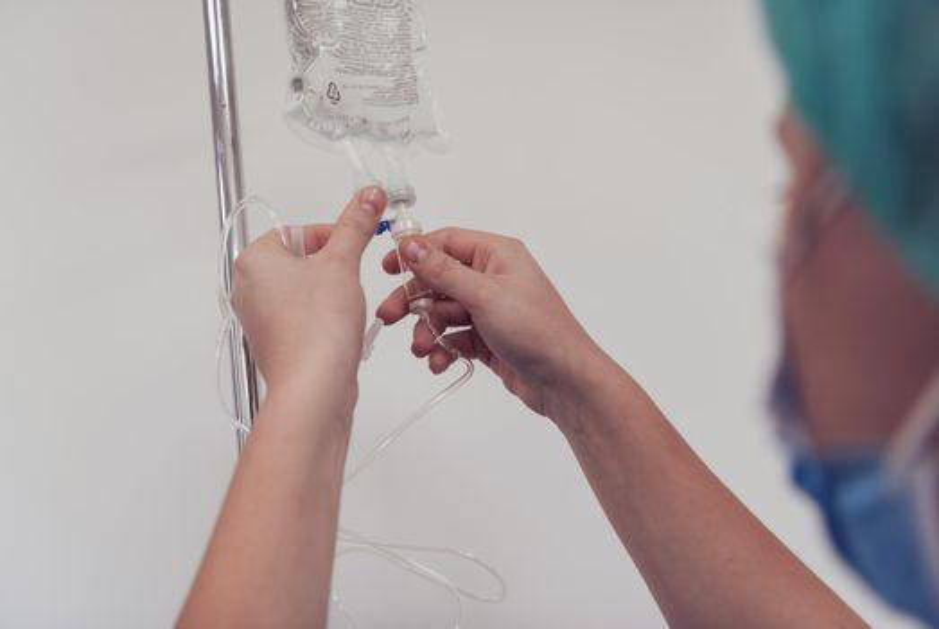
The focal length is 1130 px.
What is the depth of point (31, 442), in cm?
88.1
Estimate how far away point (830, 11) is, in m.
0.447
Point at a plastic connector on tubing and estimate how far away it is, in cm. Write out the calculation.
Pixel: (399, 236)
Opposite edges: (394, 193), (421, 315)
Apparent size = sqrt((421 - 394)^2 + (315 - 193)^2) = 125 px
Real size ≈ 8.0 cm
Depth = focal length * real size / apparent size = 1130 * 8.0 / 125 = 72.3 cm
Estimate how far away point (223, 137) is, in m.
0.704
